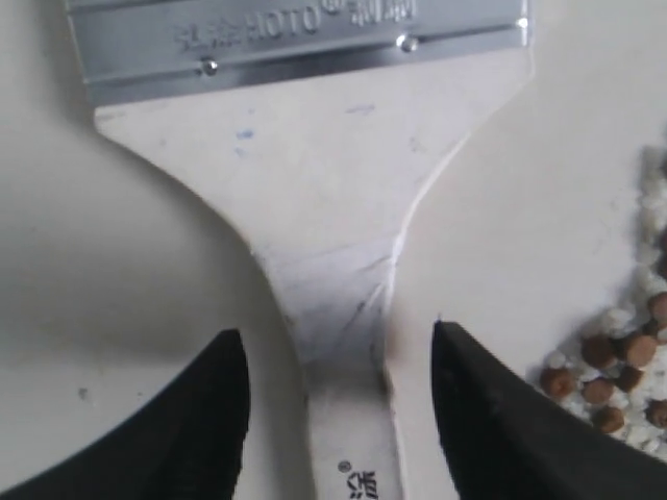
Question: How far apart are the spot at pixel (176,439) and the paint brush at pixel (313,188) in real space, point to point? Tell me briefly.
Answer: Just about 5.7 cm.

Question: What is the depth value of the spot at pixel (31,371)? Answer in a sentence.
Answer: It's 13.7 cm away.

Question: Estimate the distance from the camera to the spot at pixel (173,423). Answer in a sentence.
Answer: Its depth is about 7.9 cm.

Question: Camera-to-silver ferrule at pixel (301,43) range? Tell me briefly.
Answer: 10.4 cm from the camera.

